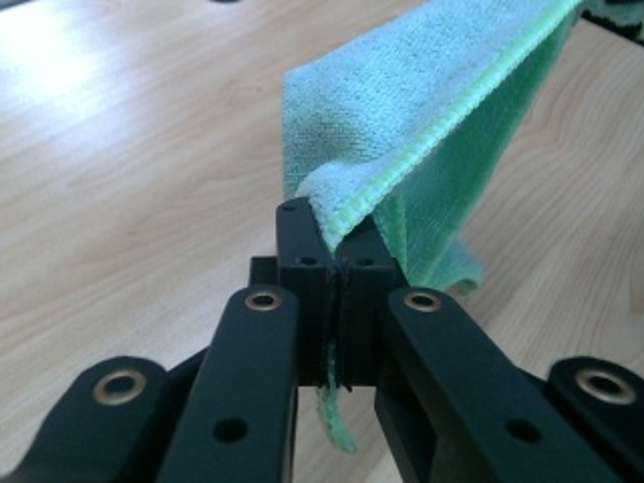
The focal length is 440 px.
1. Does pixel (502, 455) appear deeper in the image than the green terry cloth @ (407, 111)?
No.
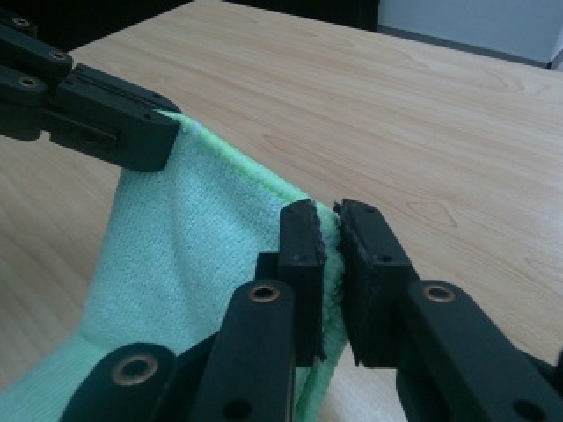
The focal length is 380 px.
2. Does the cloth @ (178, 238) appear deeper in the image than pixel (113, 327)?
No.
